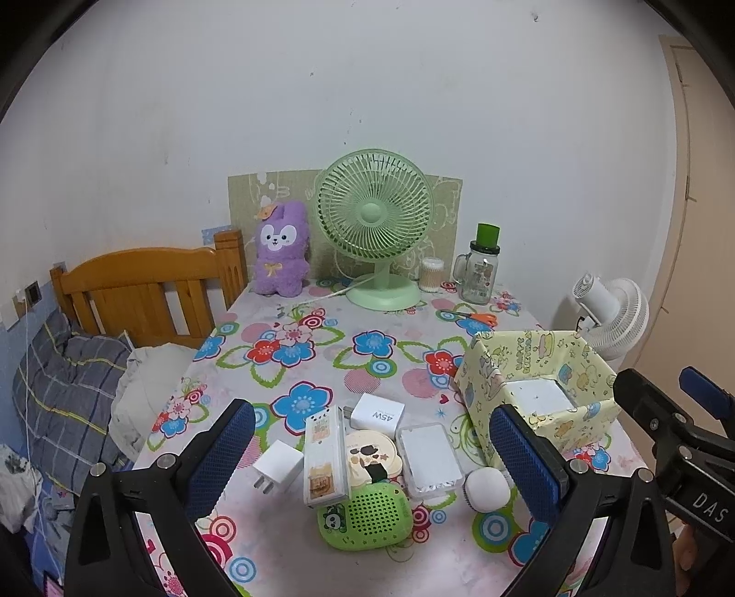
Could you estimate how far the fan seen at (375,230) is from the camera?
Approximately 47.4 centimeters.
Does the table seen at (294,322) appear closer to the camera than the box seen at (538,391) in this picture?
No.
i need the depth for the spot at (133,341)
Approximately 74.6 centimeters.
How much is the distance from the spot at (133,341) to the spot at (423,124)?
Approximately 113.5 centimeters.
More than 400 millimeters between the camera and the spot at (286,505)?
No.
